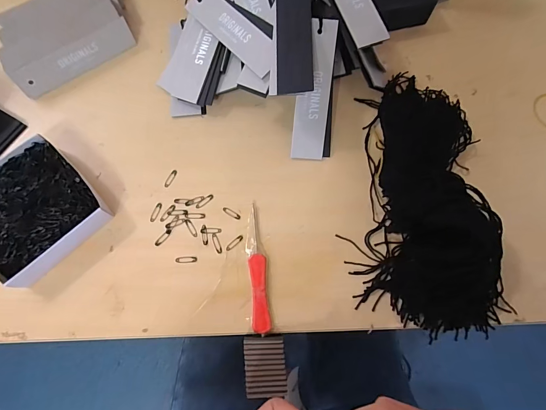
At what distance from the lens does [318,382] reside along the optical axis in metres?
0.507

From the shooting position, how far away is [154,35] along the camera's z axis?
365 millimetres

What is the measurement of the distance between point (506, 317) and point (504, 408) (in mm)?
831

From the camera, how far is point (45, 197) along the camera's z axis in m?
0.281

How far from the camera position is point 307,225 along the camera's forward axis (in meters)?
0.305

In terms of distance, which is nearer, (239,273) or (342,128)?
(239,273)

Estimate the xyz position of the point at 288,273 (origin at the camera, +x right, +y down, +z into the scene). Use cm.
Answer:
(1.4, 6.1, 29.3)

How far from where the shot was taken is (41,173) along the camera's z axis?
0.940ft

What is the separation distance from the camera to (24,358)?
88.7 centimetres

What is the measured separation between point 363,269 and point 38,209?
11.53 inches

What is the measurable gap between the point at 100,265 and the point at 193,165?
12.5 cm

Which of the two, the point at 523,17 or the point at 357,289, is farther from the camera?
the point at 523,17

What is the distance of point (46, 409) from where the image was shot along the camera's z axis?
86.5 cm

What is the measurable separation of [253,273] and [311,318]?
2.45 inches

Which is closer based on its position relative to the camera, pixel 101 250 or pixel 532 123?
pixel 101 250

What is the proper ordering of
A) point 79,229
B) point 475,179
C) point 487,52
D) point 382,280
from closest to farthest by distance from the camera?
point 79,229
point 382,280
point 475,179
point 487,52

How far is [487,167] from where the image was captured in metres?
0.332

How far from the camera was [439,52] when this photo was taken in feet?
1.230

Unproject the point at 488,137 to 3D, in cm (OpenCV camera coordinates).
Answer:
(22.2, -7.0, 33.9)

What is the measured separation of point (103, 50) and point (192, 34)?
101 millimetres

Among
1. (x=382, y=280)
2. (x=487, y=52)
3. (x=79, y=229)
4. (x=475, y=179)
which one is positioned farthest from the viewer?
(x=487, y=52)

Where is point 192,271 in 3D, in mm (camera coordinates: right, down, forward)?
(-72, 60, 288)

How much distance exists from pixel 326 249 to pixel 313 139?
4.27 inches
